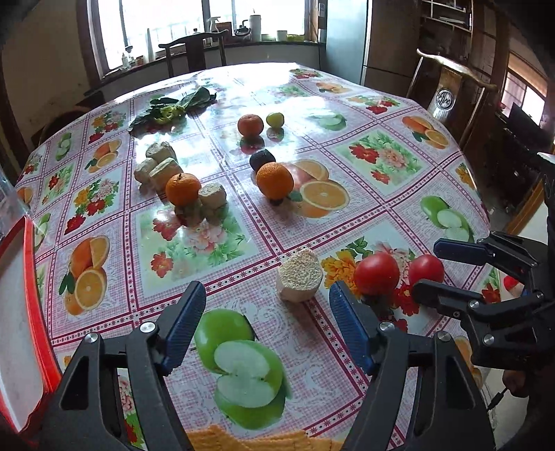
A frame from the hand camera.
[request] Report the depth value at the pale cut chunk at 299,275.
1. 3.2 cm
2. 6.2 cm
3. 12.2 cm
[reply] 3.
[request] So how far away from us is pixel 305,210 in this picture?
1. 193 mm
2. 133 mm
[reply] 1.
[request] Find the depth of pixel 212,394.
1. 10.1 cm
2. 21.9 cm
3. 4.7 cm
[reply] 1.
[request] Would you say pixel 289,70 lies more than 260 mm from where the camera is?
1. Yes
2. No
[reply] 1.
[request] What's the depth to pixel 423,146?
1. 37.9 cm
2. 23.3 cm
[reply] 2.
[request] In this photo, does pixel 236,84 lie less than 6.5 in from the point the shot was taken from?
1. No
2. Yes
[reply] 1.
